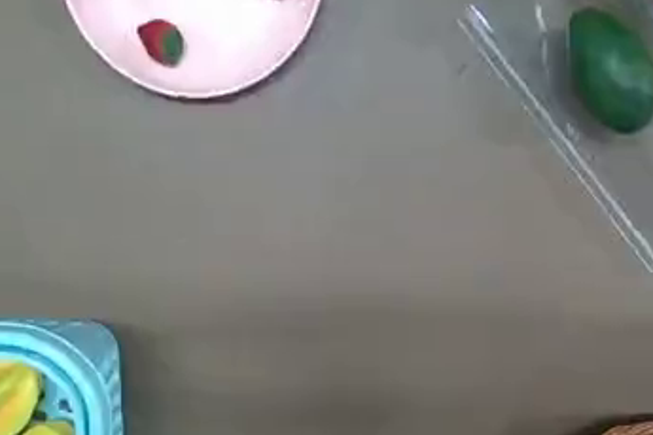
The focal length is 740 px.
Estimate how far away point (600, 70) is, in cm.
53.0
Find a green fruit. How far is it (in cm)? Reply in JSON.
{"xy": [614, 74], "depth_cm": 52.8}
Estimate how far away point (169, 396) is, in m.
0.651
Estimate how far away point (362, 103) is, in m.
0.601
